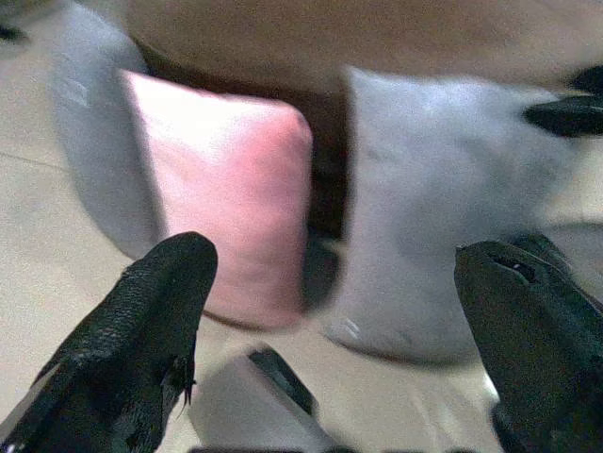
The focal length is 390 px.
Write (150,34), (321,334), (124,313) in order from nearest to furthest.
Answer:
(124,313)
(150,34)
(321,334)

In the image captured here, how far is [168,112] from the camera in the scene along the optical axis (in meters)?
0.48

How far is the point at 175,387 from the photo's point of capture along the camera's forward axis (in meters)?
0.08

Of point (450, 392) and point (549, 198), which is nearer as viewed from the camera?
point (549, 198)

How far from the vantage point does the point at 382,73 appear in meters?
0.43

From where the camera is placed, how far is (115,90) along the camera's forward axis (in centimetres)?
52.5

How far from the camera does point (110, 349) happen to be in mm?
58

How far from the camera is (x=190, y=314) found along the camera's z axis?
3.28 inches

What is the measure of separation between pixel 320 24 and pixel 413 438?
0.58 m

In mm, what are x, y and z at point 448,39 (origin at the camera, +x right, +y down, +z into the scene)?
(168, -215, 444)

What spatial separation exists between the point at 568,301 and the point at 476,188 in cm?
36.5

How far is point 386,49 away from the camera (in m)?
0.44

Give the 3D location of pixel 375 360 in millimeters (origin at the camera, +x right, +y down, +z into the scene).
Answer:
(115, 220, 620)

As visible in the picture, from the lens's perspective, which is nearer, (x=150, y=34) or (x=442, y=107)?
(x=442, y=107)

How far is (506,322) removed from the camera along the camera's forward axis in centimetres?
8.0

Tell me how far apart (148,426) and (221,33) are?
1.683ft
